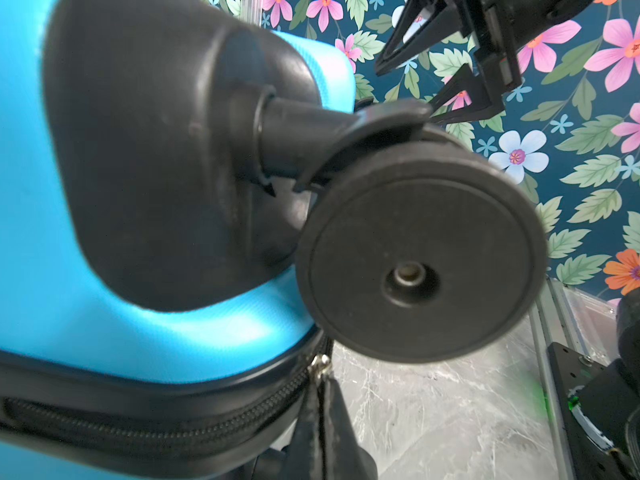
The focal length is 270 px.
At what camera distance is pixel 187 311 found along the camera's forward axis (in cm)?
7.0

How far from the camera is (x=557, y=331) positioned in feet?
1.183

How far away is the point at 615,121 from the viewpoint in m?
0.361

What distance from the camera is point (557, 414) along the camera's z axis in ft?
0.868

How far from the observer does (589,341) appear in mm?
355

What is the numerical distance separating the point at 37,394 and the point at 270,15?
671mm

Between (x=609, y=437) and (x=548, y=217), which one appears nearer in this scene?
(x=609, y=437)

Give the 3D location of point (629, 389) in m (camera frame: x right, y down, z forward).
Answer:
(0.273, 0.123, 0.225)

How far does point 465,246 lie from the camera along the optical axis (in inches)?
2.46

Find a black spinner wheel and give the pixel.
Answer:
(418, 266)

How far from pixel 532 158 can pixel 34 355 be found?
1.844ft

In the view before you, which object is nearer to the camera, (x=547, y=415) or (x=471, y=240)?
(x=471, y=240)

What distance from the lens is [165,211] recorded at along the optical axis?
0.200ft

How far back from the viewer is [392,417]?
0.760 feet

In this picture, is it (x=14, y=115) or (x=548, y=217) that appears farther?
(x=548, y=217)

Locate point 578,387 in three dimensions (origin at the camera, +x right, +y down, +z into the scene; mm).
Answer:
(283, 150, 280)

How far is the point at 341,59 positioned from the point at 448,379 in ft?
0.966

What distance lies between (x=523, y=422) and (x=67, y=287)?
354 mm
